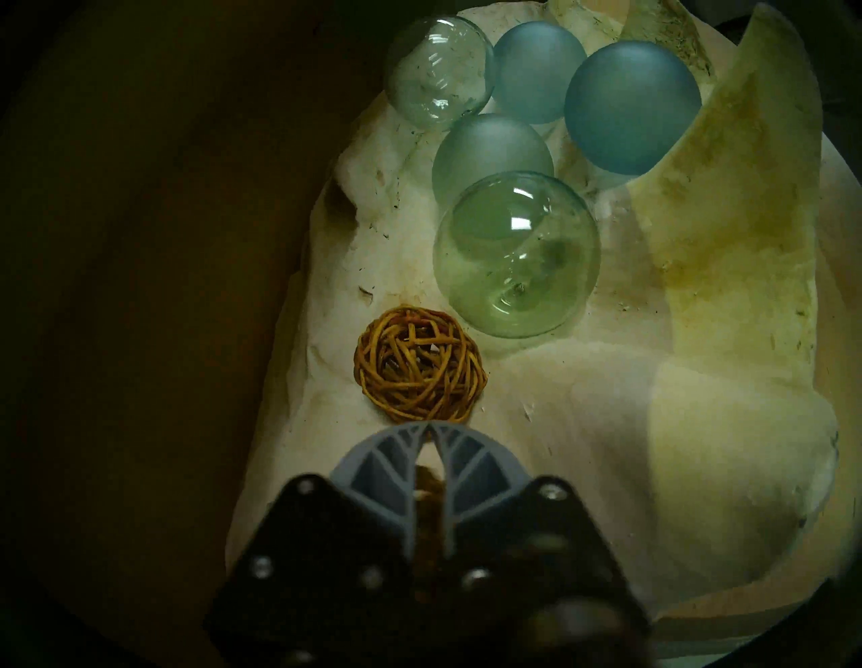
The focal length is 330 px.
Q: I'd like to know the width of the ball at (516, 244). (in cm) No need to be exact. Number only.
A: 10
